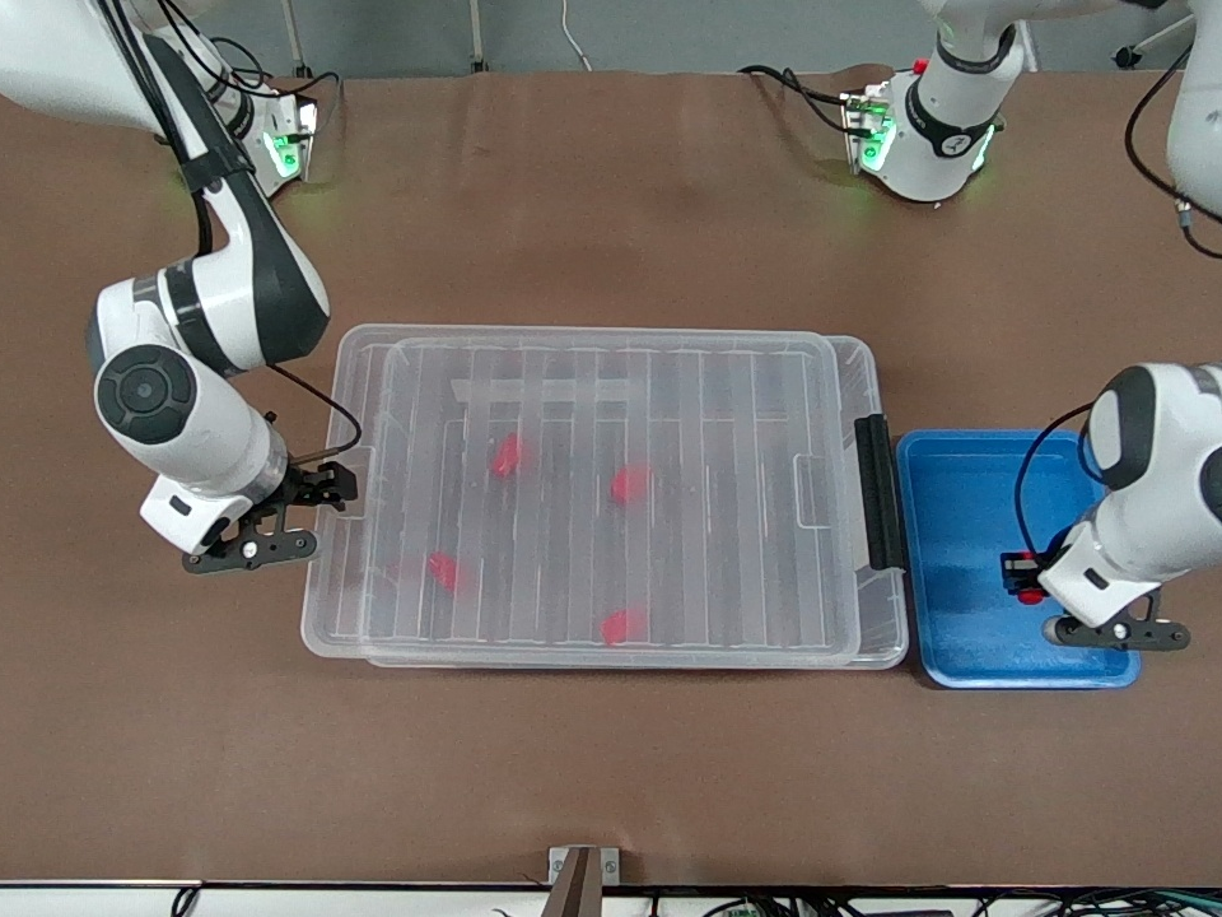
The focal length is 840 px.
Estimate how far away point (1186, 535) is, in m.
0.642
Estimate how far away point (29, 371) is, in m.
1.209
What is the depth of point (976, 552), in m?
1.090
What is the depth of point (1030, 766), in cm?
100.0
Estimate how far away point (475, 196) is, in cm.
129.2
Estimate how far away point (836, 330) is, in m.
1.214
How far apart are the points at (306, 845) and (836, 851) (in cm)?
61.8
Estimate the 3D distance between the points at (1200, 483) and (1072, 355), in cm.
64.7
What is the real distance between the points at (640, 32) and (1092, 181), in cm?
161.5
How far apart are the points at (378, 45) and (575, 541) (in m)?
2.167
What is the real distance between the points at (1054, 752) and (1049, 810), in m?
0.068
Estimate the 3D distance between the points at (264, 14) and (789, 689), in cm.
251.1
